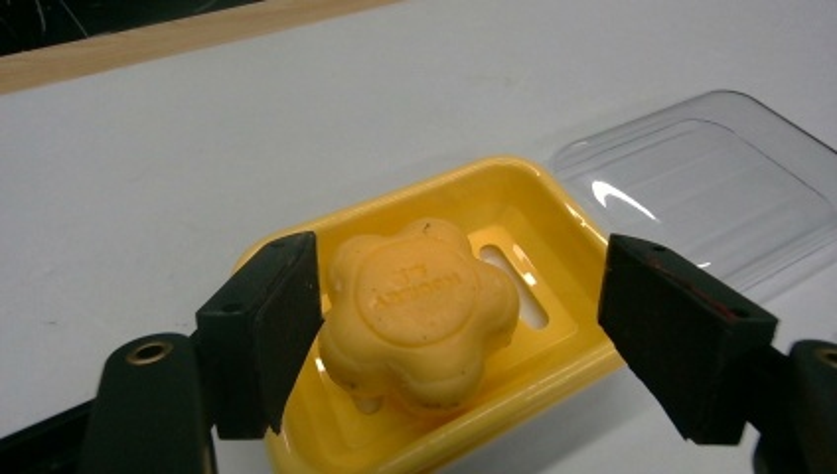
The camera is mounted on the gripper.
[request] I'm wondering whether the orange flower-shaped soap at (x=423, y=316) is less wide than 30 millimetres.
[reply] No.
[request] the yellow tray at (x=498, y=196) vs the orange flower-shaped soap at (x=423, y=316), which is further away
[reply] The yellow tray.
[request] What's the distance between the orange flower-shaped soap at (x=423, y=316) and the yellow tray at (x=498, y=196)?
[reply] 3.1 inches.
